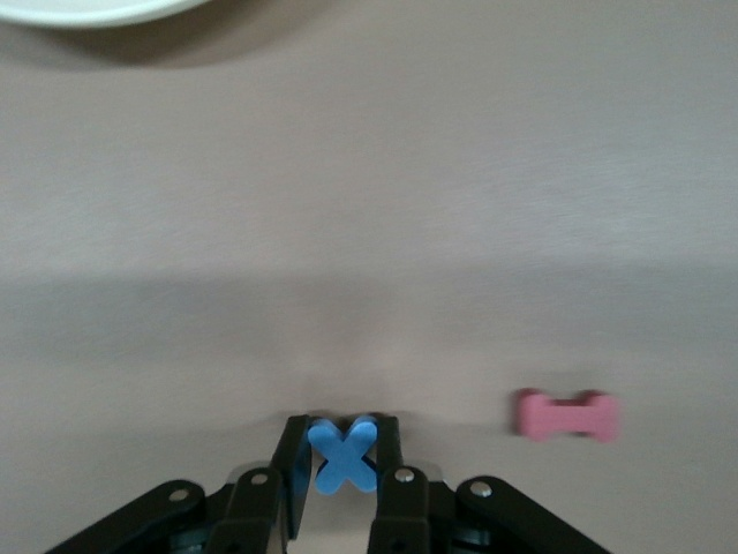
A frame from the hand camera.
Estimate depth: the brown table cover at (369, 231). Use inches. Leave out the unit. 6.3
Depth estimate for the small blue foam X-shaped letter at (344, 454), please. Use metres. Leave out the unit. 0.153
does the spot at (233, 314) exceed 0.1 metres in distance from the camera Yes.
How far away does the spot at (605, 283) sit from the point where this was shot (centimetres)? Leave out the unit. 16.2
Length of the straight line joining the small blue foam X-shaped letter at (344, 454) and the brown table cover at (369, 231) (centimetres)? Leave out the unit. 7.8
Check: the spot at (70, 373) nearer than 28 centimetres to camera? Yes.
